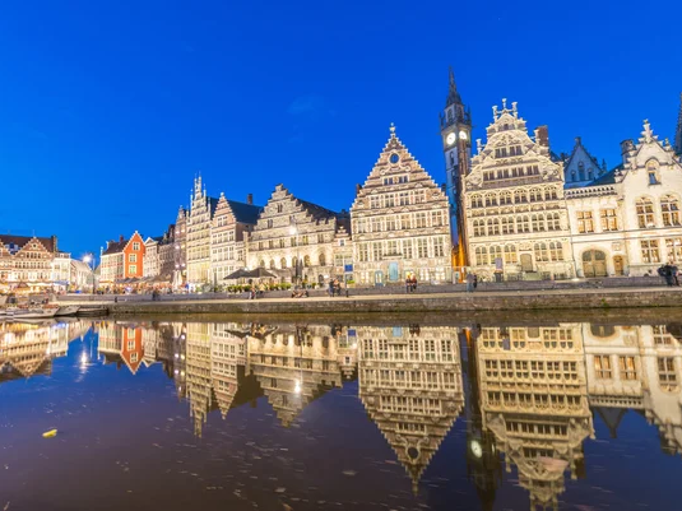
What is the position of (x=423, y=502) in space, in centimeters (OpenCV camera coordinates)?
(85, 252, 391)

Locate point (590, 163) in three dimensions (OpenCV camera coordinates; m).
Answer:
(31.76, -11.66, 48.78)

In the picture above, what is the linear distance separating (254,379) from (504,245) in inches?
1424

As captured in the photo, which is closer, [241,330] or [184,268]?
[241,330]

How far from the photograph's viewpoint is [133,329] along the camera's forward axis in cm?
2400

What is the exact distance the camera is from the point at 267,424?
21.5 ft

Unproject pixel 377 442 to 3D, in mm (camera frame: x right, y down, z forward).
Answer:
(542, 2748, 5612)

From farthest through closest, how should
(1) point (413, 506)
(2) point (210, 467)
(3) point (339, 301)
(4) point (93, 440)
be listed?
(3) point (339, 301) → (4) point (93, 440) → (2) point (210, 467) → (1) point (413, 506)

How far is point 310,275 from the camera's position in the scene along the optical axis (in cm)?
4964

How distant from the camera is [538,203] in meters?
39.2

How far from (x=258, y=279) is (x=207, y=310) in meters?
19.7

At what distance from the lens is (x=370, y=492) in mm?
4162

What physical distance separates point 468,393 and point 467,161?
217 feet

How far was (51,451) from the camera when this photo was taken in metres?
5.61

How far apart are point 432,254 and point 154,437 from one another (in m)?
38.0

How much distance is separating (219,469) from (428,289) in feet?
88.9

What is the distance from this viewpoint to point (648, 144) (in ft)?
125

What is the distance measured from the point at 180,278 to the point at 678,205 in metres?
68.9

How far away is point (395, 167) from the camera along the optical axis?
44.0 metres

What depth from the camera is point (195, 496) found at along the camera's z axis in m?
4.20

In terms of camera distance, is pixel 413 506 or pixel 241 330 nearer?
pixel 413 506

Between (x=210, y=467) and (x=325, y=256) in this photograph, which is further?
(x=325, y=256)

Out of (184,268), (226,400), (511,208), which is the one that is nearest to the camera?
(226,400)
